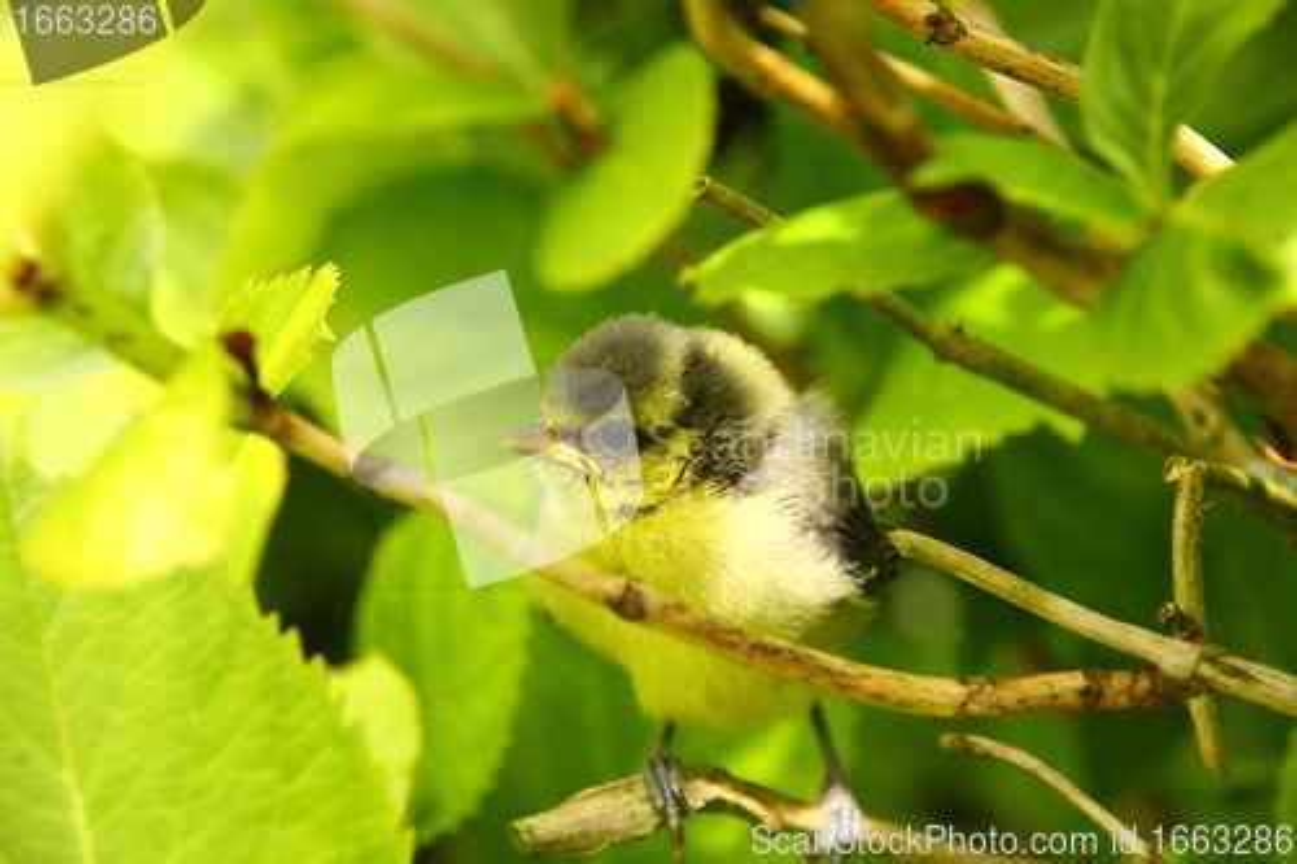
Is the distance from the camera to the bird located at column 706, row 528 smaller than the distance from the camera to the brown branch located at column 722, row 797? no
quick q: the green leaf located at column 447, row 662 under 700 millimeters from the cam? yes
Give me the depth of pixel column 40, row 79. 272 millimeters
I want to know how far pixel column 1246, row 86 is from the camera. 325 millimeters
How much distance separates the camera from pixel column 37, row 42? 273 millimeters
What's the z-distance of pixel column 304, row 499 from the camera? 345 millimeters
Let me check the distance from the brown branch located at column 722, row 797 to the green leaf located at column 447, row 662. 48 millimeters
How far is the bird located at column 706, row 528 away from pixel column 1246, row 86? 119 millimeters
